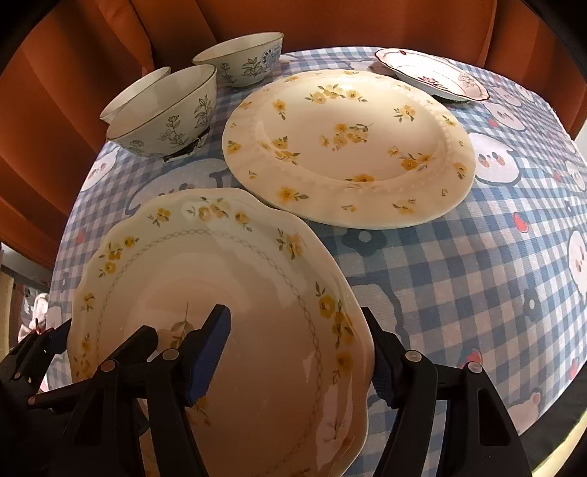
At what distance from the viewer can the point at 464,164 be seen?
12.2 cm

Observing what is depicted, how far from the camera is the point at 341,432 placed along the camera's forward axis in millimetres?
69

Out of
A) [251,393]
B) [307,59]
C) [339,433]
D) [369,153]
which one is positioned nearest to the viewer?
[339,433]

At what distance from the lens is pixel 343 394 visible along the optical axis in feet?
0.259

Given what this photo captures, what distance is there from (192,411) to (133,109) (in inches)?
11.51

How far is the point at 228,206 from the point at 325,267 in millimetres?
66

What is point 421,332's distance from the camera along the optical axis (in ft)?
0.369

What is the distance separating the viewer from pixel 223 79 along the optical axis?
0.752ft

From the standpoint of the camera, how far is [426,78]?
0.239 m

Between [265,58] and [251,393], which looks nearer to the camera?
[251,393]

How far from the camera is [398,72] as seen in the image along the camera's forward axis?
0.199m

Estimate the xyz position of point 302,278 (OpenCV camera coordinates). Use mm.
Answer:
(5, 19, 109)

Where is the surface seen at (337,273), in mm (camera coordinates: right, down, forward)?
(19, 15, 96)

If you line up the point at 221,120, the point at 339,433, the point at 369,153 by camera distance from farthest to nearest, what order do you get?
the point at 221,120 > the point at 369,153 > the point at 339,433

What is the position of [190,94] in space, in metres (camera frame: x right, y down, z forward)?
(-0.080, -0.115, 0.139)

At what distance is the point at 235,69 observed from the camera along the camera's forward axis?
212mm

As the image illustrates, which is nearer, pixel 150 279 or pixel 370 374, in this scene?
pixel 370 374

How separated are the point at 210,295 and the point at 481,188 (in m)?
0.238

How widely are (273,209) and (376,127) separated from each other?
138 mm

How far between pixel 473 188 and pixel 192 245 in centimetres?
23.1

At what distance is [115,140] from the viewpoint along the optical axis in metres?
0.136

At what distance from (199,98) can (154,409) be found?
20.3cm

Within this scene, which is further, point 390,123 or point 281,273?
point 390,123
